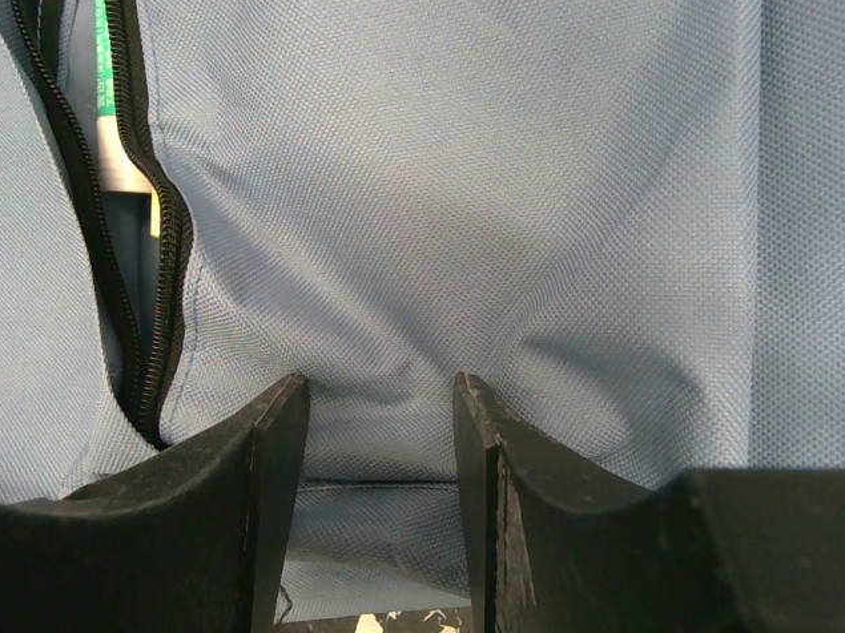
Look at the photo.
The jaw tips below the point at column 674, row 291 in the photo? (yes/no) Yes.
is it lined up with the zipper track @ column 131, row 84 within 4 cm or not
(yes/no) No.
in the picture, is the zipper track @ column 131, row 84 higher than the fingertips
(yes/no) Yes.
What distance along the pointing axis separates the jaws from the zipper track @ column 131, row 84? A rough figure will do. 7 cm along the approach axis.
